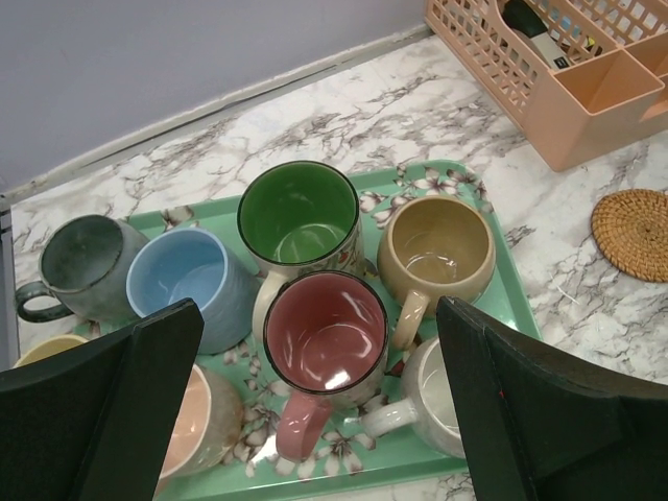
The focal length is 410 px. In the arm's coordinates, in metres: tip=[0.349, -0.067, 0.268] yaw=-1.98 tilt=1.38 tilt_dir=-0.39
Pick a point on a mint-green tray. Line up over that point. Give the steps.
Mint-green tray: at (349, 459)
Going straight down, the gripper lands at: (349, 388)
Offset right in the image ≈ -0.009 m
Offset up in the image ≈ -0.040 m
Image right, in the arm's axes = (cos(yaw), sin(yaw)) = (cos(-1.98), sin(-1.98)) = (-0.398, -0.917)
Image up, in the arm's axes = (-sin(yaw), cos(yaw)) = (0.917, -0.398)
Move = offset right * image right + offset up * image up = -0.009 * (-0.398, -0.917) + (-0.040) * (0.917, -0.398) = (-0.033, 0.024) m
Goal = tip + move = (0.349, -0.067) + (-0.033, 0.024) = (0.316, -0.043) m
Distance to move = sqrt((-0.033)^2 + 0.024^2) = 0.041 m
Lined up before the move (within 0.02 m)? 0.041 >= 0.02, so no
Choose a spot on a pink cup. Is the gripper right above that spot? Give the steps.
Pink cup: at (326, 326)
Going straight down, the gripper lands at: (349, 388)
Offset right in the image ≈ -0.027 m
Offset up in the image ≈ 0.074 m
Image right, in the arm's axes = (cos(yaw), sin(yaw)) = (cos(-1.98), sin(-1.98)) = (-0.398, -0.917)
Image up, in the arm's axes = (-sin(yaw), cos(yaw)) = (0.917, -0.398)
Move = offset right * image right + offset up * image up = -0.027 * (-0.398, -0.917) + 0.074 * (0.917, -0.398) = (0.079, -0.005) m
Goal = tip + move = (0.349, -0.067) + (0.079, -0.005) = (0.428, -0.072) m
Distance to move = sqrt(0.079^2 + (-0.005)^2) = 0.079 m
Lined up (within 0.02 m)? 0.079 >= 0.02, so no
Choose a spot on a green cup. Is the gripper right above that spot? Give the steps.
Green cup: at (297, 216)
Going straight down, the gripper lands at: (349, 388)
Offset right in the image ≈ -0.052 m
Offset up in the image ≈ 0.180 m
Image right, in the arm's axes = (cos(yaw), sin(yaw)) = (cos(-1.98), sin(-1.98)) = (-0.398, -0.917)
Image up, in the arm's axes = (-sin(yaw), cos(yaw)) = (0.917, -0.398)
Move = offset right * image right + offset up * image up = -0.052 * (-0.398, -0.917) + 0.180 * (0.917, -0.398) = (0.186, -0.024) m
Goal = tip + move = (0.349, -0.067) + (0.186, -0.024) = (0.535, -0.091) m
Distance to move = sqrt(0.186^2 + (-0.024)^2) = 0.188 m
Lined up (within 0.02 m)? 0.188 >= 0.02, so no
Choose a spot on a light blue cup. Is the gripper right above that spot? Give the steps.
Light blue cup: at (186, 263)
Going straight down, the gripper lands at: (349, 388)
Offset right in the image ≈ -0.166 m
Offset up in the image ≈ 0.138 m
Image right, in the arm's axes = (cos(yaw), sin(yaw)) = (cos(-1.98), sin(-1.98)) = (-0.398, -0.917)
Image up, in the arm's axes = (-sin(yaw), cos(yaw)) = (0.917, -0.398)
Move = offset right * image right + offset up * image up = -0.166 * (-0.398, -0.917) + 0.138 * (0.917, -0.398) = (0.193, 0.097) m
Goal = tip + move = (0.349, -0.067) + (0.193, 0.097) = (0.542, 0.030) m
Distance to move = sqrt(0.193^2 + 0.097^2) = 0.216 m
Lined up (within 0.02 m)? 0.216 >= 0.02, so no
